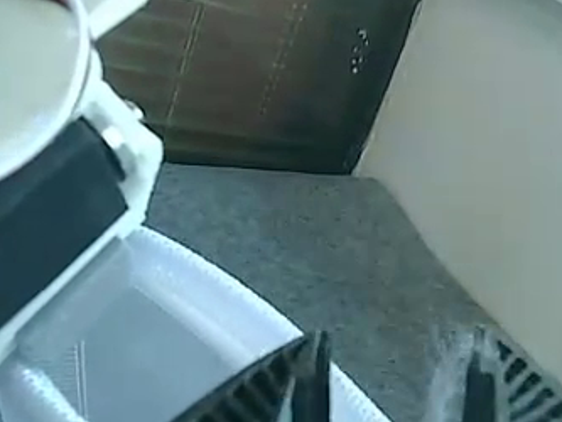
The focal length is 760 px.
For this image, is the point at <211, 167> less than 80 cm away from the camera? Yes.
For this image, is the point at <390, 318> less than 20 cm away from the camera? No.
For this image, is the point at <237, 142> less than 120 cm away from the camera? Yes.
